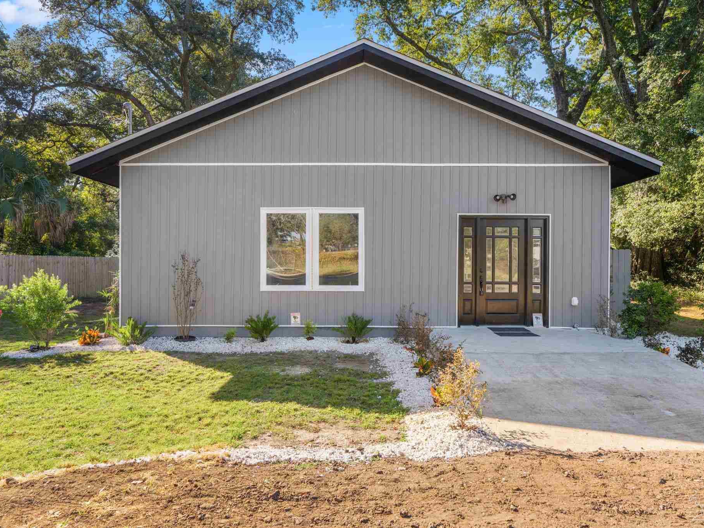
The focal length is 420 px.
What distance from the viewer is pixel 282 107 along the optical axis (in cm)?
746

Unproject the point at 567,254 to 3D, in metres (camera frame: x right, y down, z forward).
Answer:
(3.82, -0.16, 7.28)

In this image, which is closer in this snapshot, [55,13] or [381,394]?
[381,394]

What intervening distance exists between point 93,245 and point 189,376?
18.6 m

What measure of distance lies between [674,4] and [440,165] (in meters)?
13.3

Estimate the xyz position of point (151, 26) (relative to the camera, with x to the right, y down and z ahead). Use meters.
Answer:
(-7.83, -9.29, 16.56)

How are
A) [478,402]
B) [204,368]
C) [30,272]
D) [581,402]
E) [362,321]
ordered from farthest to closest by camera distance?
1. [30,272]
2. [362,321]
3. [204,368]
4. [581,402]
5. [478,402]

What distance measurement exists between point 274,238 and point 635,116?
14.3 meters

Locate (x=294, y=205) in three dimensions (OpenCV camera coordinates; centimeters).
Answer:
(-102, -104, 742)

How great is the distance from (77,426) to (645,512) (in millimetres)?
4294

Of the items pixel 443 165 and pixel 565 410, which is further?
pixel 443 165

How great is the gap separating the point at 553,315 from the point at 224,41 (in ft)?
53.5

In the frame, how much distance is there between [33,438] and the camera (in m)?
3.50

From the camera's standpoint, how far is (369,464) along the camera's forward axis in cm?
292

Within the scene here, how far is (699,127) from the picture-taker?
36.2 ft

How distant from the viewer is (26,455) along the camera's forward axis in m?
3.20

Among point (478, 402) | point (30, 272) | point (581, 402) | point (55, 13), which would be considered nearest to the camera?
point (478, 402)

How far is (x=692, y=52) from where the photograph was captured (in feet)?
43.9

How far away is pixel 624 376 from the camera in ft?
16.0

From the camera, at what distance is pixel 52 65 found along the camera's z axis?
15518mm

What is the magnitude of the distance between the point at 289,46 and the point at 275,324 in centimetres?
1576

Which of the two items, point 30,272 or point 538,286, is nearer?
point 538,286

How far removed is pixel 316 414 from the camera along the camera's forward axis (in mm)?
3943
